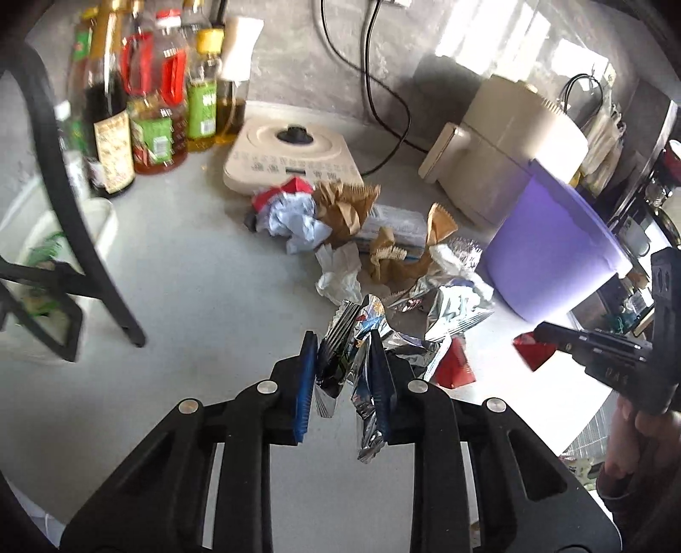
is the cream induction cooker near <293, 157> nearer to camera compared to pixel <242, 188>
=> No.
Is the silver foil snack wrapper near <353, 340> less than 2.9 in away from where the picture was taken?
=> No.
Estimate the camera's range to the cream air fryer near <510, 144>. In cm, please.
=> About 28.9 cm from the camera.
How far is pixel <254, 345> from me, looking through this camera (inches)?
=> About 7.0 in from the camera.
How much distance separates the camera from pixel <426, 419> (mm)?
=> The depth is 63 mm.
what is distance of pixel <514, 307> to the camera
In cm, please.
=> Approximately 27.9 cm.
